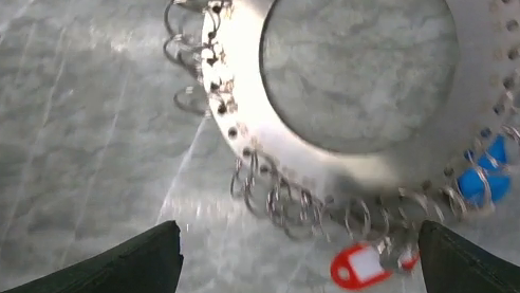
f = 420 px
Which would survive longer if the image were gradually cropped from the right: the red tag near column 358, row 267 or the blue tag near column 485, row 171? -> the red tag
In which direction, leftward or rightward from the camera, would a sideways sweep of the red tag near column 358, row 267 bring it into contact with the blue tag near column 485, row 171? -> rightward
